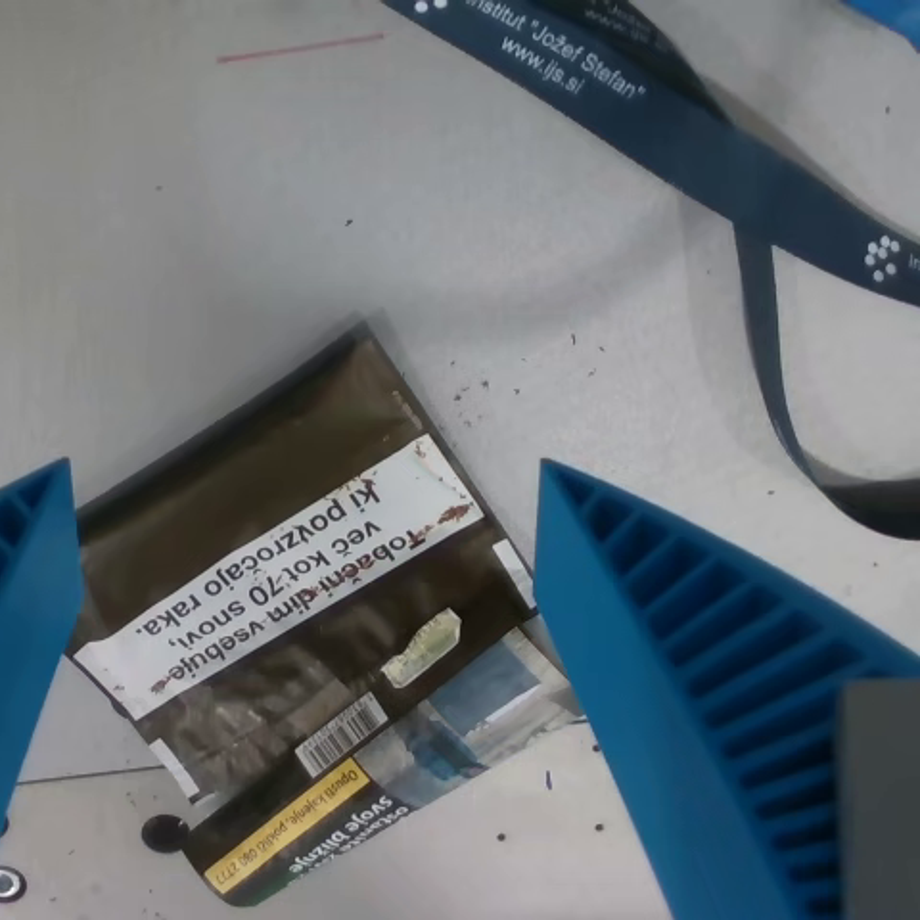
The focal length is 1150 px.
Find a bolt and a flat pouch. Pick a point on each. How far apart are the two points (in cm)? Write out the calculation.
Bolt: pixel (0, 882), depth ≈ 44.3 cm
Flat pouch: pixel (307, 635), depth ≈ 38.4 cm
Offset in the image plane ≈ 15.5 cm
Depth offset = 44.3 - 38.4 = 5.9 cm
Distance = √(offset in the image plane² + depth offset²) = √(15.5² + 5.9²) = 16.6 cm
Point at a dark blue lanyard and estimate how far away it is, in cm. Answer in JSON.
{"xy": [690, 144], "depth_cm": 31.3}
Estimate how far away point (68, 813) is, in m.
0.428
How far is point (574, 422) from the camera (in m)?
0.365
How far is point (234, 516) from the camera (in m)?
0.369
